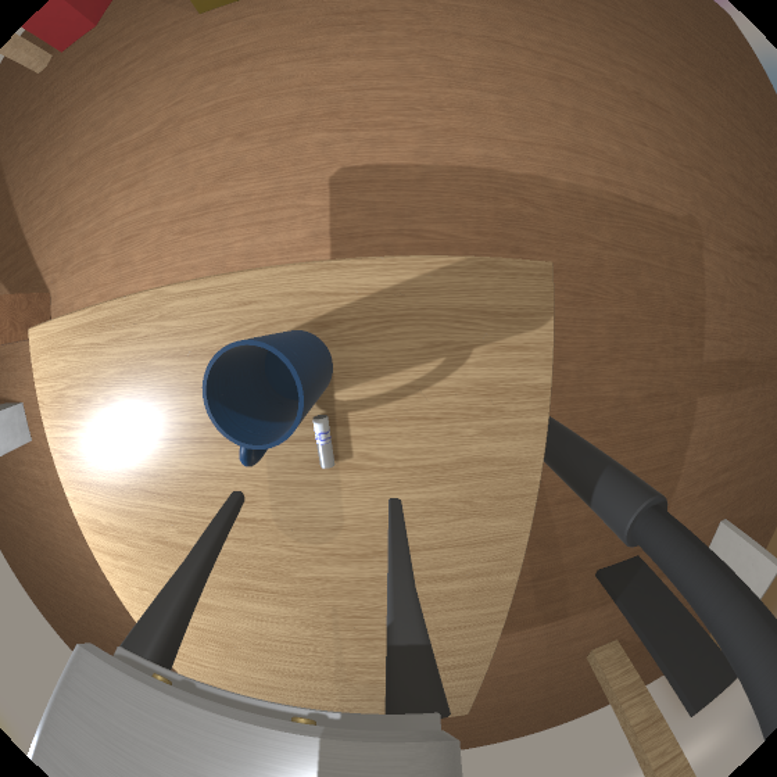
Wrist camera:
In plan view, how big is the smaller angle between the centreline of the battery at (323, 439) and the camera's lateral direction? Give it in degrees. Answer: 86 degrees
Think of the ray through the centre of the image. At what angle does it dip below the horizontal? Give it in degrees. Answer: 77 degrees
